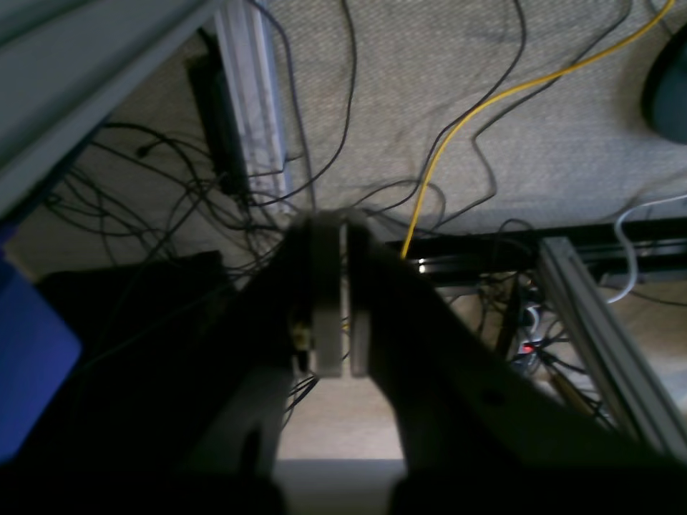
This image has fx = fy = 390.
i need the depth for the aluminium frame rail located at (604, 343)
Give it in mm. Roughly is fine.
598
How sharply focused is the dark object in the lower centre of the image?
It is blurry.
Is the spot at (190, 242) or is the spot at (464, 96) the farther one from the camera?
spot at (190, 242)
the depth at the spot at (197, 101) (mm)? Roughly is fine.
601
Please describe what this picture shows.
The picture shows a cluttered area with tangled dark wires, a yellow cable, metal rails and a grey fabric-like surface, with a blurred dark object in the foreground.
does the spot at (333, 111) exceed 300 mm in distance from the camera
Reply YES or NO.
YES.
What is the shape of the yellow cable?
Long, thin and curved.
